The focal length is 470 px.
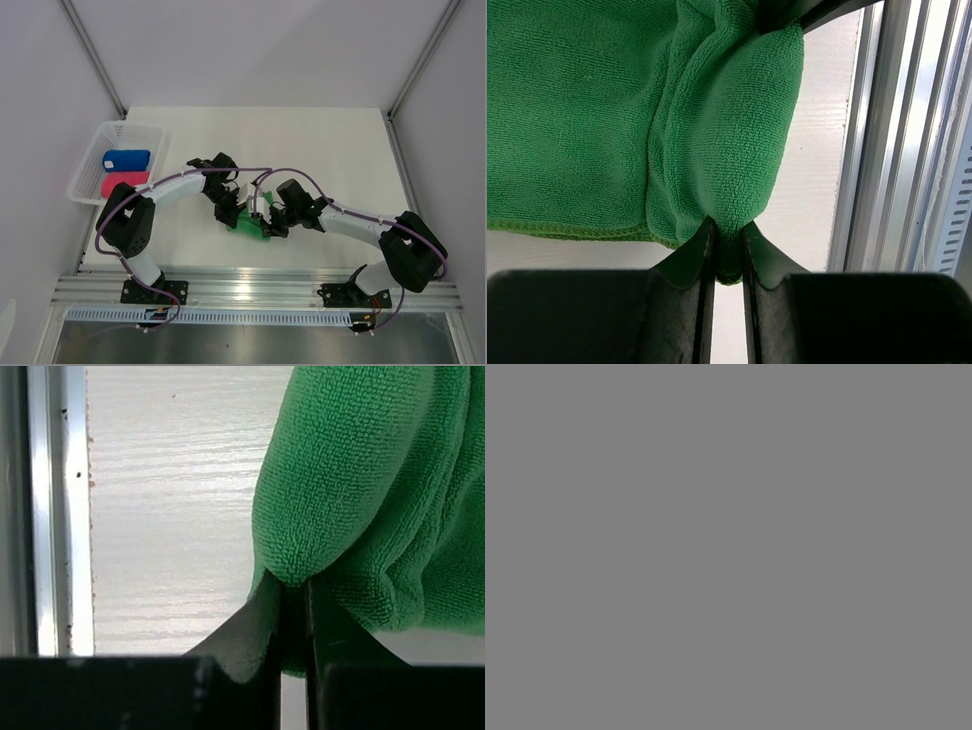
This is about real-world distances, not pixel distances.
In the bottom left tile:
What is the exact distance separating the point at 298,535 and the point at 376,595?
0.037 metres

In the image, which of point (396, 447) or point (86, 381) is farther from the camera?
point (86, 381)

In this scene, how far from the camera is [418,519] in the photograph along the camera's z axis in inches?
5.82

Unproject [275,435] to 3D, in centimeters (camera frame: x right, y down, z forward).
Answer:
(0.9, -3.2, 13.1)

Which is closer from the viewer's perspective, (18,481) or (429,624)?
(429,624)

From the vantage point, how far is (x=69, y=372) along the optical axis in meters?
0.204

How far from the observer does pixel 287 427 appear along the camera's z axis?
0.126m

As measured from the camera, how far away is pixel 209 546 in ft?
0.645

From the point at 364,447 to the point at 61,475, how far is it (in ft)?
0.476

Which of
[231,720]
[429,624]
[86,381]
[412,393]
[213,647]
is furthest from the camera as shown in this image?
[86,381]

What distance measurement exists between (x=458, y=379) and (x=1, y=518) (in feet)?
0.638

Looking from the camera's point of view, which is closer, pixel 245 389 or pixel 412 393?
pixel 412 393

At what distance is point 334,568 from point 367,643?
2.23 inches

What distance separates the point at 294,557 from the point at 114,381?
12.1 cm

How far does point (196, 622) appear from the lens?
0.201 meters

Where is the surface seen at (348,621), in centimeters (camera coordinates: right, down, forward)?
(2.2, 1.5, 9.8)

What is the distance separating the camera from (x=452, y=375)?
146 mm

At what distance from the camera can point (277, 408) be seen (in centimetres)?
18.6

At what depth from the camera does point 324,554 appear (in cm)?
12.7

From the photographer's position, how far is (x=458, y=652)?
184mm

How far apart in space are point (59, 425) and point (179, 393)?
0.056m

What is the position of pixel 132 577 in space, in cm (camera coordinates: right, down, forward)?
(-4.5, 1.2, 20.4)

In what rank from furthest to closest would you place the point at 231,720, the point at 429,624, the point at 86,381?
the point at 86,381 → the point at 429,624 → the point at 231,720
